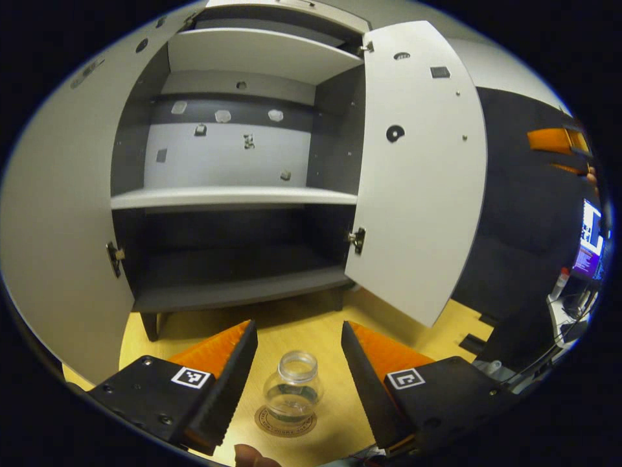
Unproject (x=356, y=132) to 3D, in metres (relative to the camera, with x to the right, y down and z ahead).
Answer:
(0.101, -0.250, 0.398)

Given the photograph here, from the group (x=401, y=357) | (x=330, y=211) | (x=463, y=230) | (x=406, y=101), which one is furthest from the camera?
(x=330, y=211)

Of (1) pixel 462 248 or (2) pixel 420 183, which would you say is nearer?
(1) pixel 462 248

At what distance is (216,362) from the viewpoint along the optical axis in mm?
81

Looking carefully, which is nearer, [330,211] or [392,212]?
[392,212]

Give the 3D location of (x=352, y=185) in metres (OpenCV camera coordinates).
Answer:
(0.088, -0.117, 0.425)

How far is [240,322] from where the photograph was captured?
388 millimetres

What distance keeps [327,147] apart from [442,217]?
0.368 meters

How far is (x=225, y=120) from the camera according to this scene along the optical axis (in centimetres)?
44.2

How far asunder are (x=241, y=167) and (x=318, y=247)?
317 mm

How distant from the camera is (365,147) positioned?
366 mm

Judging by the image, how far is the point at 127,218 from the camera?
0.252m

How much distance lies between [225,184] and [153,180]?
20.5 centimetres

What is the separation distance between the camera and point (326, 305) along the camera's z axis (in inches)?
18.86

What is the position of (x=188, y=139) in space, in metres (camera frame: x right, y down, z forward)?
(-0.311, -0.277, 0.415)

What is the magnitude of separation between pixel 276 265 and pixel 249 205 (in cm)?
20.9

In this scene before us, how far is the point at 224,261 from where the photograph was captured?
42.3 centimetres

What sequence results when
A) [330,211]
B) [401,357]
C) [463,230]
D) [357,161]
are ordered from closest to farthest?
[401,357] < [463,230] < [357,161] < [330,211]

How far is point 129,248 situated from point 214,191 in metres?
0.194

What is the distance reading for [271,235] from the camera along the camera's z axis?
583mm

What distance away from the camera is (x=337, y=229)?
0.458 meters

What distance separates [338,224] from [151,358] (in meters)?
0.428

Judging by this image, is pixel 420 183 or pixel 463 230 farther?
pixel 420 183
